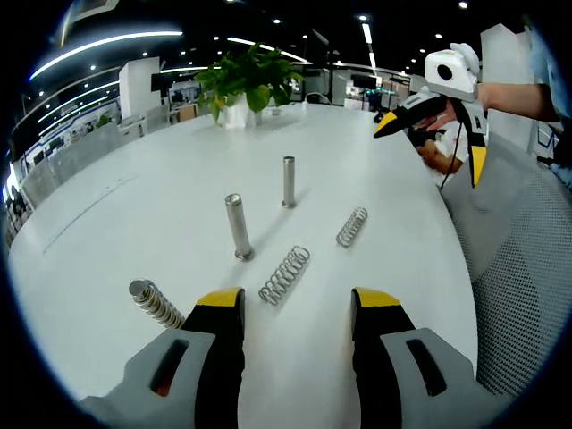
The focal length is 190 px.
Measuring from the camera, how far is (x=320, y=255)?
16.0 cm

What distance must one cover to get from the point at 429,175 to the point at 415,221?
0.680 feet

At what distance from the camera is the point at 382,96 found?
14.127ft

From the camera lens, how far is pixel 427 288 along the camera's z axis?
123 mm

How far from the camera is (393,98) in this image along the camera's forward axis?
4.279 metres

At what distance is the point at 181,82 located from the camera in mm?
3816

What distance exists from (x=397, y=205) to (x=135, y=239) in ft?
1.089

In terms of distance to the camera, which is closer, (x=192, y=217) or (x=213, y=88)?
(x=192, y=217)

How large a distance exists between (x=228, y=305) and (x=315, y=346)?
0.060 metres

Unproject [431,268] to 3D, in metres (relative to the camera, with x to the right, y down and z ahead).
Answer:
(0.132, 0.058, 0.140)

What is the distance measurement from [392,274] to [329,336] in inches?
3.05

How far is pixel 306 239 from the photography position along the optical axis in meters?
0.176

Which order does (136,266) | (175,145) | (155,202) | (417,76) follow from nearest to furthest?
(136,266) < (155,202) < (175,145) < (417,76)

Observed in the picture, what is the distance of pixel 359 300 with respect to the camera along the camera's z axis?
0.298 ft

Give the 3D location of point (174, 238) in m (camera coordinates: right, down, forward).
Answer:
(-0.124, 0.032, 0.169)

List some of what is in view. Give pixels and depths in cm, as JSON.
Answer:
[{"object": "sprung pin", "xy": [151, 302], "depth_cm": 6.4}]

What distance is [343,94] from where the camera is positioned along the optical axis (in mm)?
4904

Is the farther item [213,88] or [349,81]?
[349,81]
